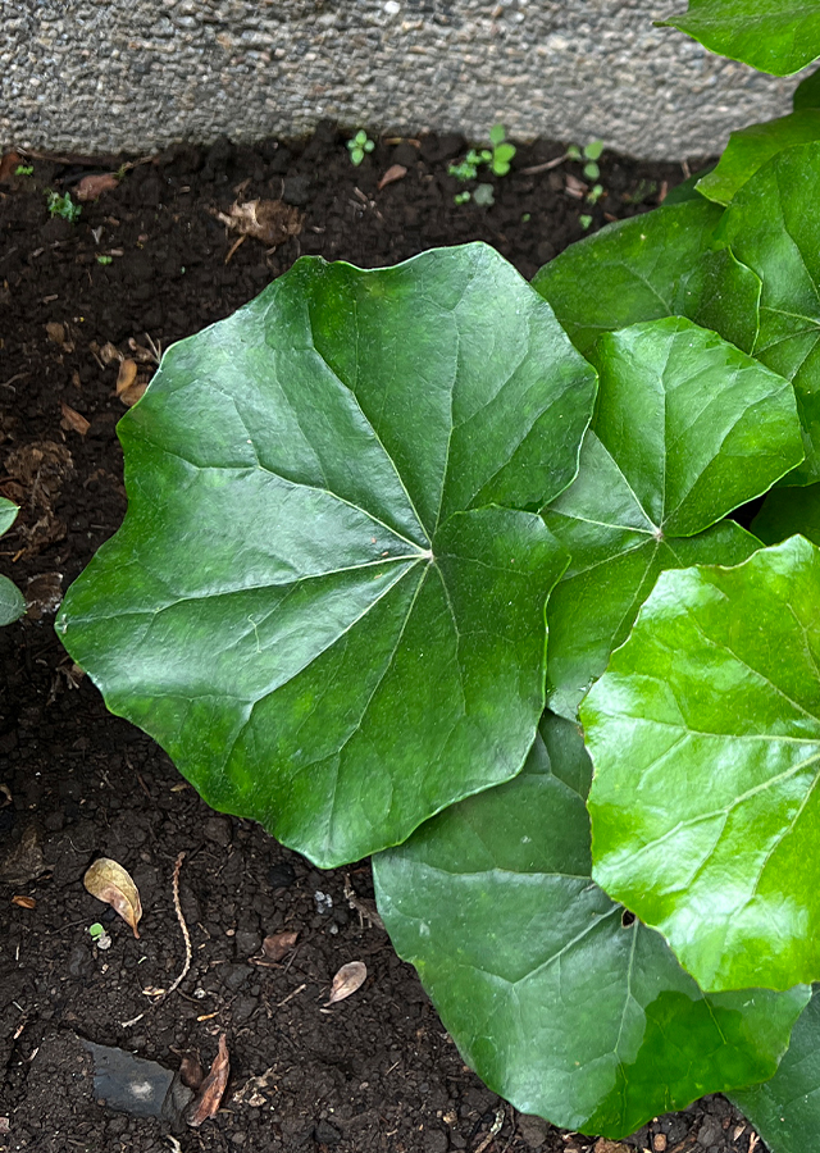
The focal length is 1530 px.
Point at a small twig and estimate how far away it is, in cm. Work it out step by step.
Position in the image: (185, 935)
Edge pixels: (165, 999), (183, 852)
Size in pixels = √((183 - 165)² + (999 - 852)²) = 148 px
Actual size ≈ 6.3 cm
Depth = focal length × actual size / size in pixels = 1530 × 6.3 / 148 = 65.1 cm
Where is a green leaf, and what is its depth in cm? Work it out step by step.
Position in the image: (340, 547)
Edge pixels: (253, 814), (442, 250)
Size in pixels = √((442 - 253)² + (814 - 250)²) = 595 px
Actual size ≈ 22.3 cm
Depth = focal length × actual size / size in pixels = 1530 × 22.3 / 595 = 57.3 cm
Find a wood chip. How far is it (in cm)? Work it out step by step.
Position in the image: (212, 1088)
Edge pixels: (196, 1128), (224, 1035)
Size in pixels = √((224 - 196)² + (1128 - 1035)²) = 97 px
Actual size ≈ 4.0 cm
Depth = focal length × actual size / size in pixels = 1530 × 4.0 / 97 = 63.1 cm
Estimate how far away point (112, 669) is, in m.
0.575
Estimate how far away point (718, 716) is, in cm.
52.2
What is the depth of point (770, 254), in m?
0.585
